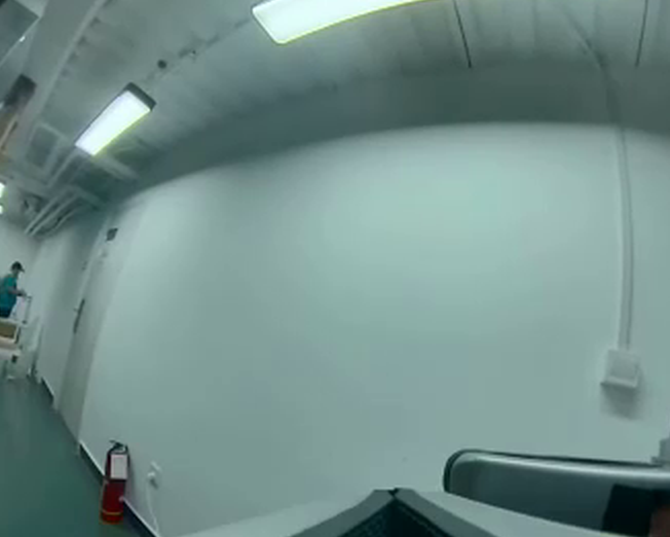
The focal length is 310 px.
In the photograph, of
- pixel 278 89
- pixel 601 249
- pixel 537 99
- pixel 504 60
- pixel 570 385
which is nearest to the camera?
pixel 570 385

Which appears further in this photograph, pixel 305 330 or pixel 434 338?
pixel 305 330

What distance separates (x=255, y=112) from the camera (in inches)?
81.94

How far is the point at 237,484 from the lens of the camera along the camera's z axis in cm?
103.1

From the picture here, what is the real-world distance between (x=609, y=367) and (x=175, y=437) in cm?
175.3

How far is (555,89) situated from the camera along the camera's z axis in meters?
0.99

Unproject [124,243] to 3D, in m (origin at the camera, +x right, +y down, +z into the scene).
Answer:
(-1.805, -0.272, 2.569)

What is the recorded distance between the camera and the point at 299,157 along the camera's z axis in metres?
1.58

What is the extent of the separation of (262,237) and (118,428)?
1.54m

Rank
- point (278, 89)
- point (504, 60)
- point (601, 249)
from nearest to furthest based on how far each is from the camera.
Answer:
point (601, 249) → point (504, 60) → point (278, 89)

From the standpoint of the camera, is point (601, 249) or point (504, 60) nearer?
point (601, 249)

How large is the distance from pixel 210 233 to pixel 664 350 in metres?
2.00

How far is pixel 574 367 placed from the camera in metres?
0.61

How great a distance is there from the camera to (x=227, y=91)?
196.1 centimetres

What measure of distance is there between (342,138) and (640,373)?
4.785ft

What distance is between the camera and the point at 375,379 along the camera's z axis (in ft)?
2.94

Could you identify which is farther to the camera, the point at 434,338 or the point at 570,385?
the point at 434,338

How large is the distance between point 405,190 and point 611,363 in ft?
2.87

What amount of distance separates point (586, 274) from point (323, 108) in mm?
1504

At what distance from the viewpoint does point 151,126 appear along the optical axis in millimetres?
2469

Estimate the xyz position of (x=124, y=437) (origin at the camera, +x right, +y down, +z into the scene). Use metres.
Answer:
(-1.344, 0.940, 1.606)

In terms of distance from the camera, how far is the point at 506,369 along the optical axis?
702mm

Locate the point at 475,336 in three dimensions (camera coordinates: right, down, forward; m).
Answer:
(0.388, 0.180, 0.785)
